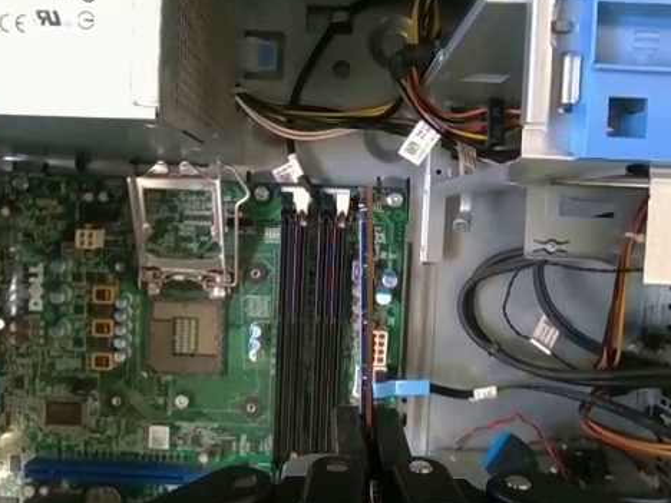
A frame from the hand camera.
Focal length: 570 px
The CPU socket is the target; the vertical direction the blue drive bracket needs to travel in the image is down.
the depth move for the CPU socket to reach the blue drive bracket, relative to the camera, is closer
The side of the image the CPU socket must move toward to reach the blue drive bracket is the right.
